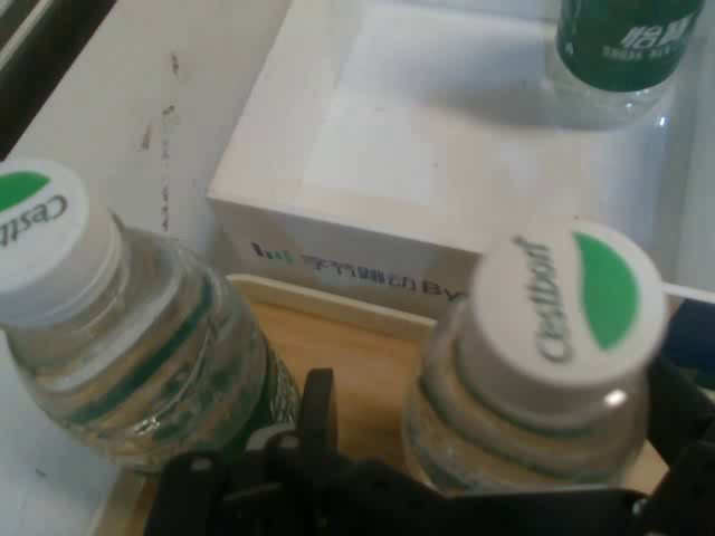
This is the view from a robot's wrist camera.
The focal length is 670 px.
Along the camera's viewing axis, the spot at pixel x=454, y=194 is 34.4 centimetres out.
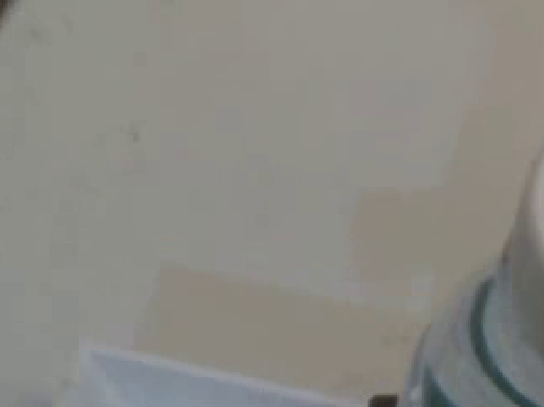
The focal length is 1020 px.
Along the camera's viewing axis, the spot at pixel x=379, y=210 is 43.7 centimetres out.
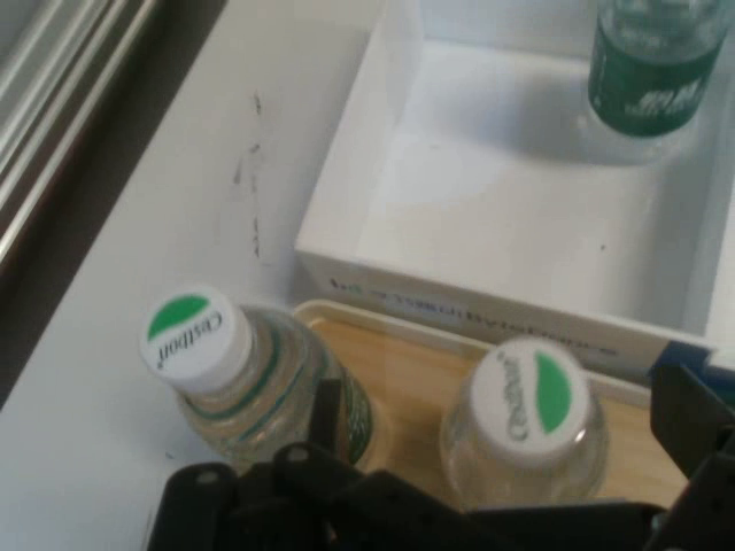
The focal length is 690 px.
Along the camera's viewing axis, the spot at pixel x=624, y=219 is 39.9 centimetres out.
